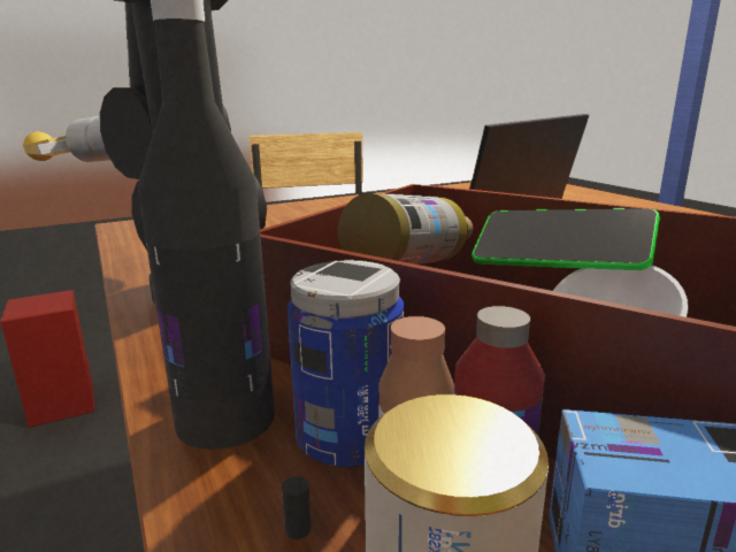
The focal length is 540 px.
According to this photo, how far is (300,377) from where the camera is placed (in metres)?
0.356

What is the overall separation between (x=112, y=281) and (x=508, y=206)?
526 mm

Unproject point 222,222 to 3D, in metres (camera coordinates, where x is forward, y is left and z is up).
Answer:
(0.341, 0.092, 0.034)

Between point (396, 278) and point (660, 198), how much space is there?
208.7cm

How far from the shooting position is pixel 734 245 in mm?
530

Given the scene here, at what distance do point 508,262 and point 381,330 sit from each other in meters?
0.204

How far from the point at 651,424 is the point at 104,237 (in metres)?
0.901

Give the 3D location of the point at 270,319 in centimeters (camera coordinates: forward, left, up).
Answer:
(50.4, 9.0, -4.0)

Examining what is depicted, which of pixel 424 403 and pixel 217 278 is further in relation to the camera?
pixel 217 278

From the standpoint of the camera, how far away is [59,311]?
1.672 metres

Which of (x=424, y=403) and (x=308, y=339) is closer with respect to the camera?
(x=424, y=403)

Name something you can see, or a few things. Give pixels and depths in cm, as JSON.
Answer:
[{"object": "phone", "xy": [569, 238], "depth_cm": 48.6}, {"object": "jar", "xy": [339, 354], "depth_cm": 33.5}, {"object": "bottle", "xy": [204, 248], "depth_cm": 34.1}]

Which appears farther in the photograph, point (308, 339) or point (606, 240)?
point (606, 240)

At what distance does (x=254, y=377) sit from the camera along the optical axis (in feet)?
1.276

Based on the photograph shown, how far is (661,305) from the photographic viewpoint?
1.429 feet

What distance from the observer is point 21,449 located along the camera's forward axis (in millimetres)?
1632

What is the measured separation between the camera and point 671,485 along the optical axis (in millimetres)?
244

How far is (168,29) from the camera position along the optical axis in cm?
31.9
